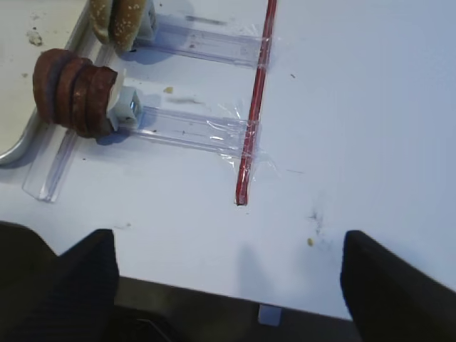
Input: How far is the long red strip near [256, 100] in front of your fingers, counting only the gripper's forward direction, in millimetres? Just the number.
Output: 259
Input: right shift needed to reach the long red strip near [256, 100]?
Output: yes
